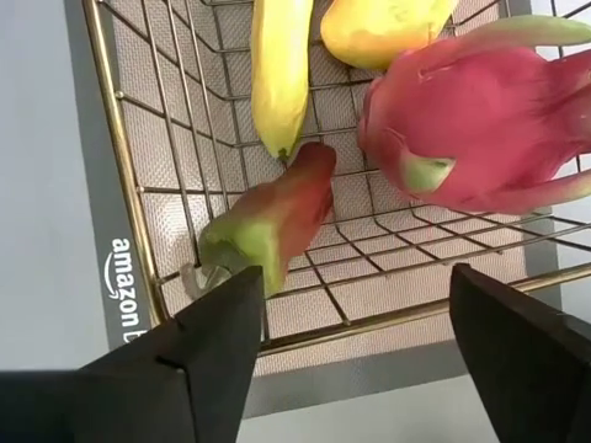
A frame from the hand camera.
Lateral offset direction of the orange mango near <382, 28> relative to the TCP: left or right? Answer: right
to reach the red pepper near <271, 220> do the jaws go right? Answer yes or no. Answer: no
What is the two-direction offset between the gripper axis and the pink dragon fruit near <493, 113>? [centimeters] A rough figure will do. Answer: right 5 cm, up 4 cm
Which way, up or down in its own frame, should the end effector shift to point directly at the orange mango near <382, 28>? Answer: up
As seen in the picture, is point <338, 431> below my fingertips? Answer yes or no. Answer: yes
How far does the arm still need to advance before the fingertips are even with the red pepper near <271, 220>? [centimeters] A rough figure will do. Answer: about 4 cm
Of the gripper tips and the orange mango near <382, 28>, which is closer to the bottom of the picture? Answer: the gripper tips
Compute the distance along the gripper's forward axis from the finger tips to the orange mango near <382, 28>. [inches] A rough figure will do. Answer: about 6 in
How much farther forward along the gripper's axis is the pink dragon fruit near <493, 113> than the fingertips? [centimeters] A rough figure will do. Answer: about 6 cm
